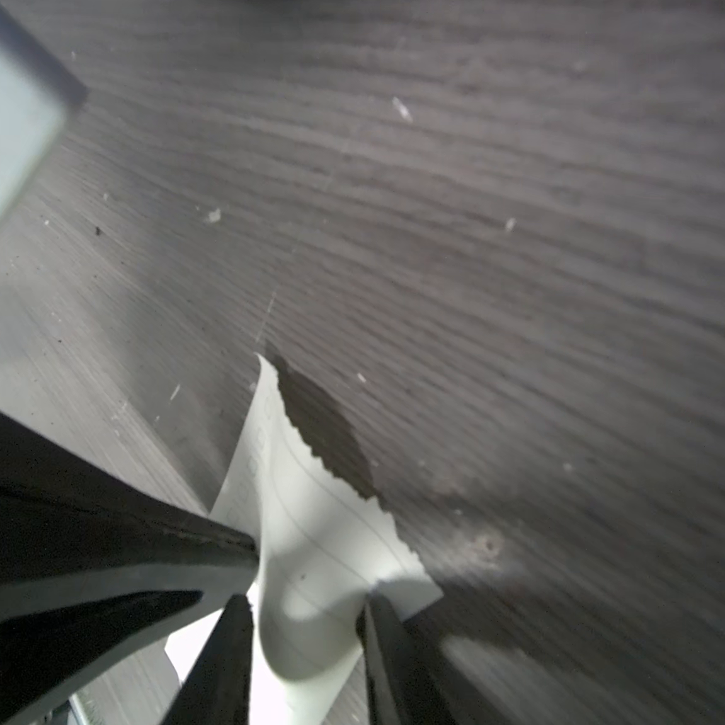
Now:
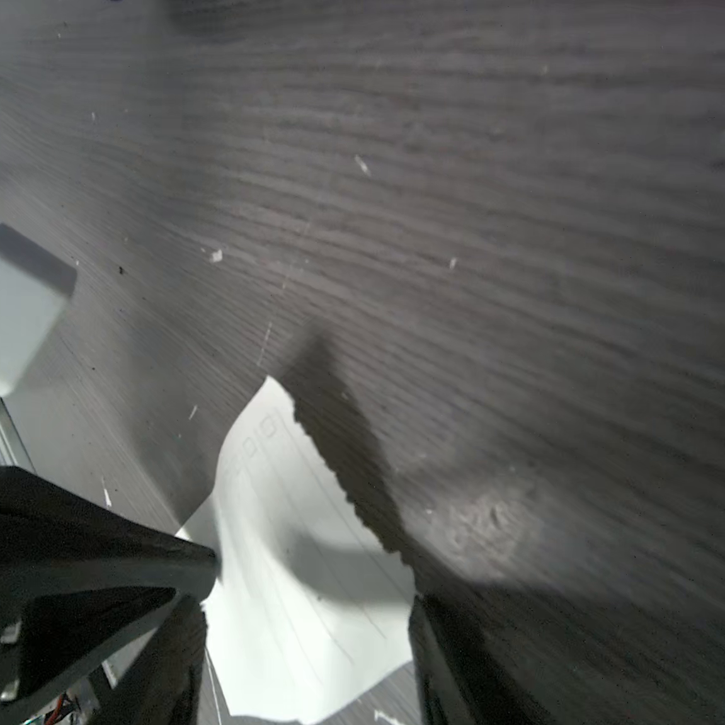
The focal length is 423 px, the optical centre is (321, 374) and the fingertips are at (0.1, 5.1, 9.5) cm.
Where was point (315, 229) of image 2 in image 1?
[338, 185]
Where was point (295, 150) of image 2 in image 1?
[319, 93]
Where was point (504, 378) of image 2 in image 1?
[567, 361]
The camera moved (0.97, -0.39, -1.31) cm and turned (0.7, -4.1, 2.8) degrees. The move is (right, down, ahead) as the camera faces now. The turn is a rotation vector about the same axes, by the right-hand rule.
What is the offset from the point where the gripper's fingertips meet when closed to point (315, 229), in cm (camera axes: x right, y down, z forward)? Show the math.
Match in image 1: (338, 185)
Lens distortion: small
Corrected for the turn = (338, 185) rotated by (-0.7, 4.1, -2.8) degrees = (359, 189)
Parallax in x = 359 − 315 = 44 px
Pixels from centre = 359 − 321 = 38 px
Depth = (focal length × move right − pixels from centre × move ahead) / parallax = (423 × 0.97 − 38 × (-1.31)) / 44 = (410.31 − (-49.78)) / 44 = 460.09 / 44 = 10.5 cm
Right of the camera ≈ -0.1 cm
Down from the camera ≈ -3.4 cm
From the fingertips = (right, down, depth) − fingertips = (-0.1, -3.4, 10.5) − (0.1, 5.1, 9.5) = (-0.2, -8.5, 1.0) cm
If I closed now, would that point be between the fingertips? no
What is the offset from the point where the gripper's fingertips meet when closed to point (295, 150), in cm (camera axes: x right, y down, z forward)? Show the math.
Match in image 1: (319, 93)
Lens distortion: small
Corrected for the turn = (319, 93) rotated by (-0.7, 4.1, -2.8) degrees = (336, 100)
Parallax in y = 100 − 150 = -50 px
Pixels from centre = 100 − 374 = -274 px
Depth = (focal length × move down − pixels from centre × move ahead) / parallax = (423 × (-0.39) − (-274) × (-1.31)) / (-50) = (-164.97 − 358.94) / (-50) = -523.91 / (-50) = 10.5 cm
Right of the camera ≈ -0.6 cm
Down from the camera ≈ -5.2 cm
From the fingertips = (right, down, depth) − fingertips = (-0.6, -5.2, 10.5) − (0.1, 5.1, 9.5) = (-0.7, -10.3, 1.0) cm
If I closed now, would that point be between the fingertips? no
